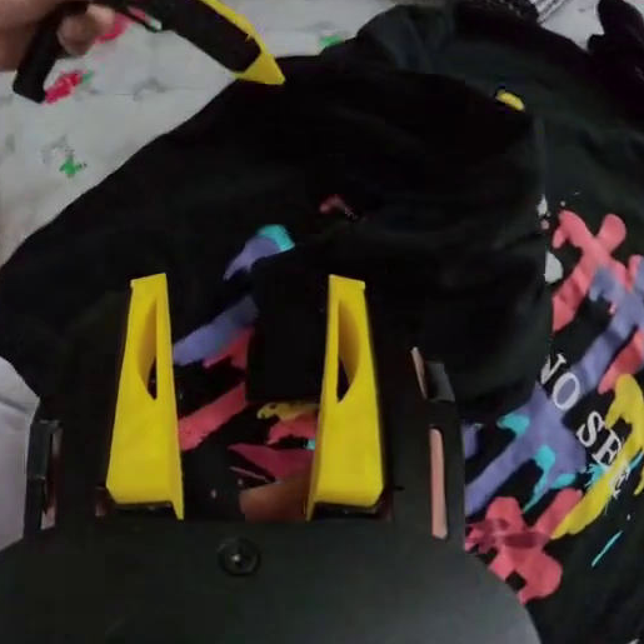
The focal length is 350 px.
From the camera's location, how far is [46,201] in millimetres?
287

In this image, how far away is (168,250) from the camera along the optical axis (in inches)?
9.64

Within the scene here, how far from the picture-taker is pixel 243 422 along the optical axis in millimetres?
219

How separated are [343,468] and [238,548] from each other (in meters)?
0.026

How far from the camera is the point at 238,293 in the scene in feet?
0.799

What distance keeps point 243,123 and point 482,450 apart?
305mm

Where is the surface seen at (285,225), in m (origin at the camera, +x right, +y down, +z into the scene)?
(-0.025, -0.072, 0.255)

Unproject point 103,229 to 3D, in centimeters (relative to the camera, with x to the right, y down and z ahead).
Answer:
(-18.0, -7.7, 24.6)

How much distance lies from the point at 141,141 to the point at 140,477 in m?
0.365

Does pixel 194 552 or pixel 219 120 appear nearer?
pixel 194 552

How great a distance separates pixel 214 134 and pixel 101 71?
0.301m

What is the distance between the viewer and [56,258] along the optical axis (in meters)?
0.237

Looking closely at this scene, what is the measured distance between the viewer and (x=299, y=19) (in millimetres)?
351

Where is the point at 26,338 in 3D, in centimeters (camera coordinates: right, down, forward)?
(-24.0, 1.9, 22.0)

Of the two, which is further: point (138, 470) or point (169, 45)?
point (169, 45)

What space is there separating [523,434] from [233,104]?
1.120 feet

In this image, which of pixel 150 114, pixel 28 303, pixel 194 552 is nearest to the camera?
pixel 194 552

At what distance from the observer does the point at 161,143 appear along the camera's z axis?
0.272 m

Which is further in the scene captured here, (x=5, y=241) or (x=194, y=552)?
(x=5, y=241)

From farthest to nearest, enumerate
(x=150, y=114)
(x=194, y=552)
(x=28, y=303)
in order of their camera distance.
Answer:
(x=150, y=114) > (x=28, y=303) > (x=194, y=552)

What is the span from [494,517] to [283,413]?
6.06 inches

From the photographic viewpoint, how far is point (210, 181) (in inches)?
10.28

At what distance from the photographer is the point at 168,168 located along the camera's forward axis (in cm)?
26.5
